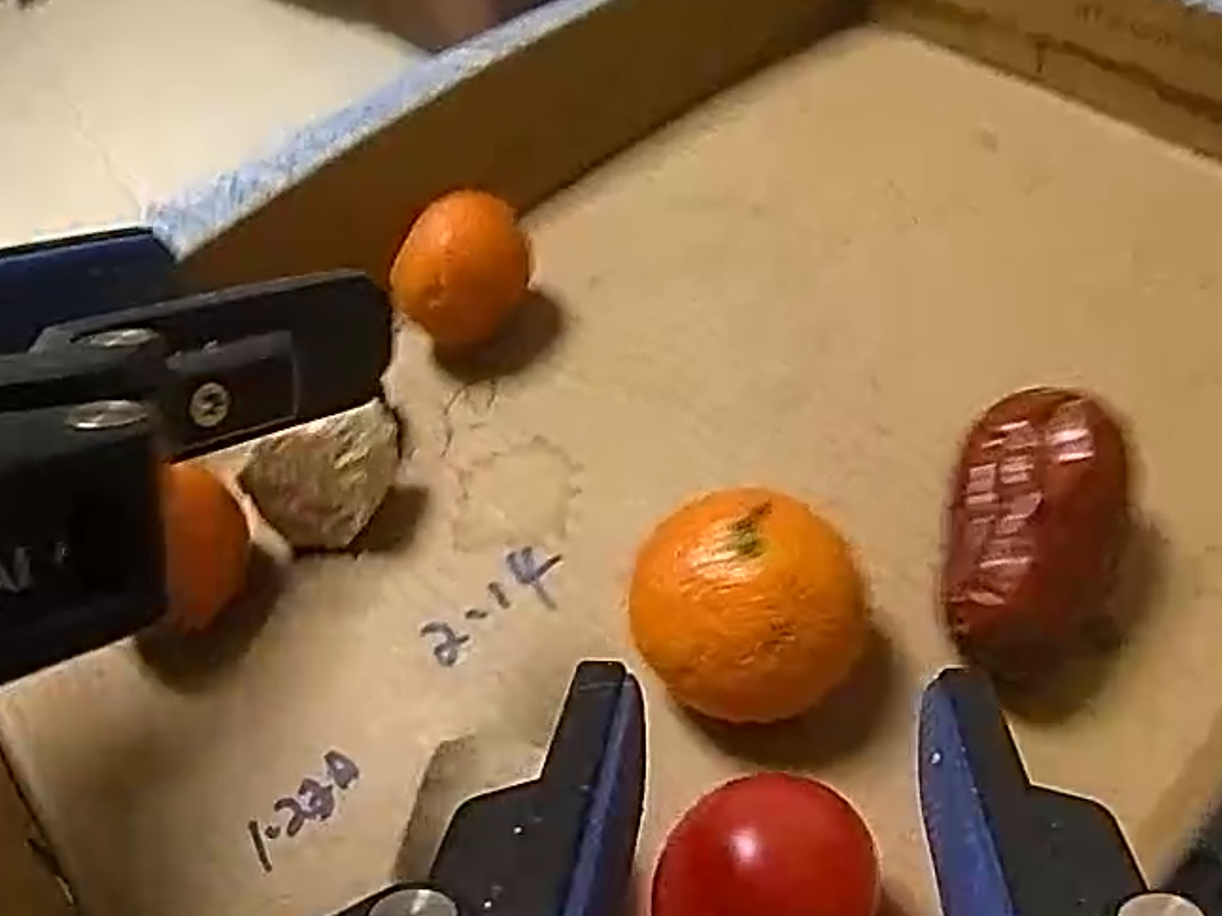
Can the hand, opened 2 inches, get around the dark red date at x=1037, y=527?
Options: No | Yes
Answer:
Yes
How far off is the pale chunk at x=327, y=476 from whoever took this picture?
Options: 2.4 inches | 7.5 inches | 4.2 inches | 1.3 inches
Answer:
7.5 inches
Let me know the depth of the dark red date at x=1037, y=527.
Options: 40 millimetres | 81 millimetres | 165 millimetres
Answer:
165 millimetres
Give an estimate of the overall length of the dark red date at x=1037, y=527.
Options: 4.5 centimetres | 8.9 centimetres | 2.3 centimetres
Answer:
4.5 centimetres
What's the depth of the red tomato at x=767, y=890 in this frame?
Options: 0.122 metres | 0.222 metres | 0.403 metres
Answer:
0.122 metres
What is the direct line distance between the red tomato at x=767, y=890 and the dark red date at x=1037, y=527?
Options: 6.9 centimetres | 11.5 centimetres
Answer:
6.9 centimetres
